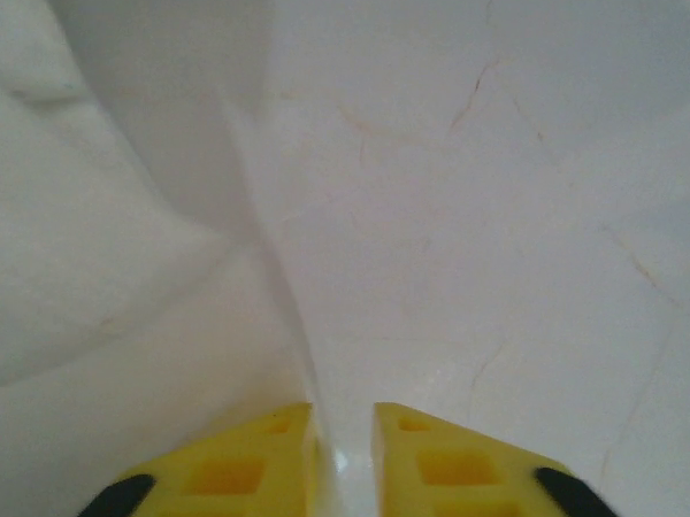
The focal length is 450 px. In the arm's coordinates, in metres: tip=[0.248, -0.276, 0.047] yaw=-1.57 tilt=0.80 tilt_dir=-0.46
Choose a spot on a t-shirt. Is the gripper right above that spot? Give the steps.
T-shirt: pixel (84, 213)
Going straight down, the gripper lands at: (300, 416)
Offset right in the image ~ -0.055 m
Offset up in the image ~ 0.048 m
Image right, in the arm's axes = (cos(yaw), sin(yaw)) = (cos(-1.57), sin(-1.57)) = (0.001, -1.000)
Image up, in the arm's axes = (-sin(yaw), cos(yaw)) = (1.000, 0.001)
Move = offset right * image right + offset up * image up = -0.055 * (0.001, -1.000) + 0.048 * (1.000, 0.001) = (0.048, 0.055) m
Target = tip + move = (0.248, -0.276) + (0.048, 0.055) = (0.296, -0.221) m
Length of the move = sqrt(0.048**2 + 0.055**2) = 0.073 m
Lined up (within 0.02 m)? 0.073 >= 0.02, so no
